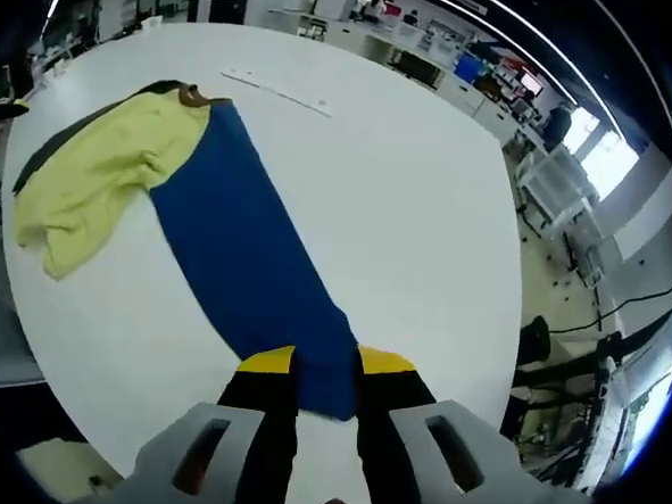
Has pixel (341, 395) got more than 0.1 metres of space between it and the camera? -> Yes.
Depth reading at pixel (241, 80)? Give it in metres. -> 0.387
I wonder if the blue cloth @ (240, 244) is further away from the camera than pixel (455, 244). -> No.
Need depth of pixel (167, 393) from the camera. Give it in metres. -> 0.135
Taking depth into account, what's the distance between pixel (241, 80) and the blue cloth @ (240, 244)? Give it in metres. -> 0.409
